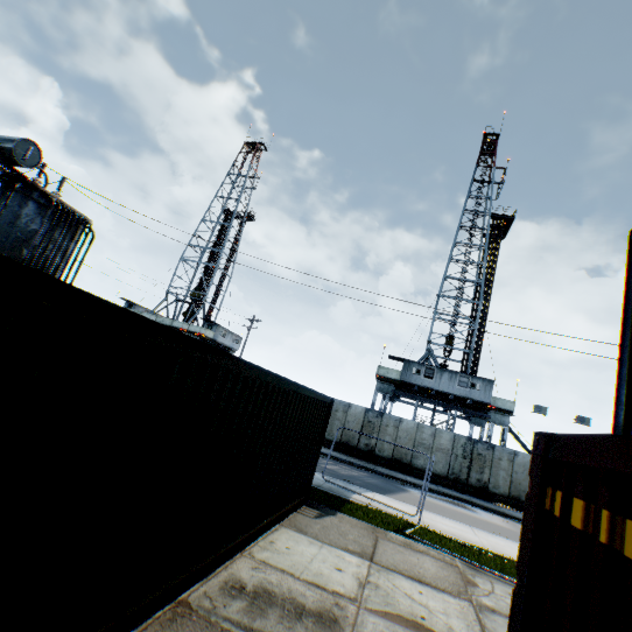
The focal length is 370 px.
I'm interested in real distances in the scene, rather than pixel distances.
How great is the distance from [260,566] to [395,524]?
624cm

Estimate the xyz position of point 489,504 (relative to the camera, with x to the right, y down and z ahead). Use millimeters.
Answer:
(10175, 11060, 21960)

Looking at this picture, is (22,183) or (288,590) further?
(22,183)

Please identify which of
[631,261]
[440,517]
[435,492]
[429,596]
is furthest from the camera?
[435,492]

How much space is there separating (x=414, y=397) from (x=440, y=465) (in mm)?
6976

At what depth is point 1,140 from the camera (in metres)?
10.4

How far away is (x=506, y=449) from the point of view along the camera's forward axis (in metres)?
23.9

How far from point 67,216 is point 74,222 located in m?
0.58

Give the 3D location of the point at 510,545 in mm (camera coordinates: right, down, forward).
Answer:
(6737, 7947, 12986)

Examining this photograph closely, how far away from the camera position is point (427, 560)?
29.1 ft

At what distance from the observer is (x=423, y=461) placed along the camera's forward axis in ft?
81.4

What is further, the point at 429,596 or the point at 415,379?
the point at 415,379

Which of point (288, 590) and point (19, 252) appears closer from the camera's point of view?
point (288, 590)

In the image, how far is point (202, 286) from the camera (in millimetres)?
52424

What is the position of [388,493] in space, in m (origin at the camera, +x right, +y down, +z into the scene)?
(3.33, 8.10, 17.12)

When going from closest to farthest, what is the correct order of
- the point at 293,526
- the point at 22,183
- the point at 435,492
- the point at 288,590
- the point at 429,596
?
the point at 288,590 < the point at 429,596 < the point at 293,526 < the point at 22,183 < the point at 435,492

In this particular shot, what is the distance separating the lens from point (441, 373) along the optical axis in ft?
96.7

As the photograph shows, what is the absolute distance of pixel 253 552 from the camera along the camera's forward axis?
6.65m

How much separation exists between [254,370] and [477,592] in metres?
6.85

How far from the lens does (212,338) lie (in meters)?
42.8

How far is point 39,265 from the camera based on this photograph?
11.3 meters

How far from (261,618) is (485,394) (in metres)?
27.2

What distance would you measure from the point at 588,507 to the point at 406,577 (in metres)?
6.65
